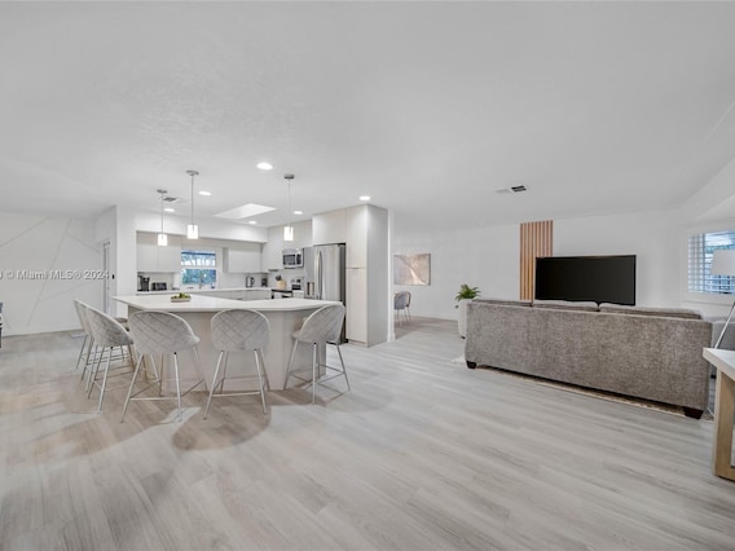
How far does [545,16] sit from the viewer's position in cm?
146

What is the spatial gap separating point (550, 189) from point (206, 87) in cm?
429

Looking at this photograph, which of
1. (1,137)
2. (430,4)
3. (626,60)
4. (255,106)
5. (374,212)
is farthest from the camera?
(374,212)

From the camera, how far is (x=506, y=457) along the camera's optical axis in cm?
213

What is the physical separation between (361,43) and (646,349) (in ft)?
11.6

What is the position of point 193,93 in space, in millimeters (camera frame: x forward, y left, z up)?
(2010, 1139, 1186)

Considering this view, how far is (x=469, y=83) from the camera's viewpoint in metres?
1.95

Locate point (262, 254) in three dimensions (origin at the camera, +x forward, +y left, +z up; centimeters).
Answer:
(795, 272, 55)

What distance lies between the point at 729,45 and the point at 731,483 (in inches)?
95.8

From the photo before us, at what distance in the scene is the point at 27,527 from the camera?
1443mm

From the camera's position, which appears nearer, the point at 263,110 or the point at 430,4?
the point at 430,4

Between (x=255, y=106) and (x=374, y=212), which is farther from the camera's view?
(x=374, y=212)

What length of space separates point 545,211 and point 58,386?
7528mm

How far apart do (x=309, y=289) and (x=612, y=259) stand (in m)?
5.75

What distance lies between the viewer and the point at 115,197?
467 centimetres

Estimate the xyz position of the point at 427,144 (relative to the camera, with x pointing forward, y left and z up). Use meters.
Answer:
(2.86, -0.54, 1.19)

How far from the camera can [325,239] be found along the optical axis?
591cm

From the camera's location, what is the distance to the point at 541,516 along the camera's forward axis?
161 centimetres

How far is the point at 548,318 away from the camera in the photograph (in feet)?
11.7

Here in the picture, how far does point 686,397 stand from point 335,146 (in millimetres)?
3805

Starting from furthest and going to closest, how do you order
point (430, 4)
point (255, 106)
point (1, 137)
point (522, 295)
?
point (522, 295) > point (1, 137) > point (255, 106) > point (430, 4)

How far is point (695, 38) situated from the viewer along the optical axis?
163 cm

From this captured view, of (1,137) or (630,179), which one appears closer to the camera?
(1,137)
